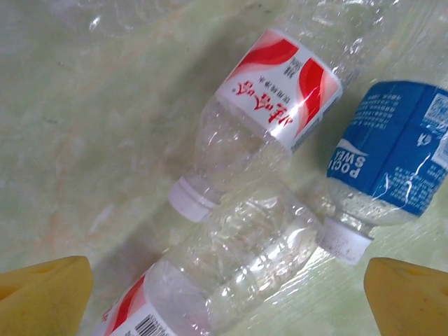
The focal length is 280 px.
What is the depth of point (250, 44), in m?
0.210
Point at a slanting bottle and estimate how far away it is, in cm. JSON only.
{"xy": [194, 281], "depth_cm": 17.0}
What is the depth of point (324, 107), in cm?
15.9
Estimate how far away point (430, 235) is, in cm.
21.3
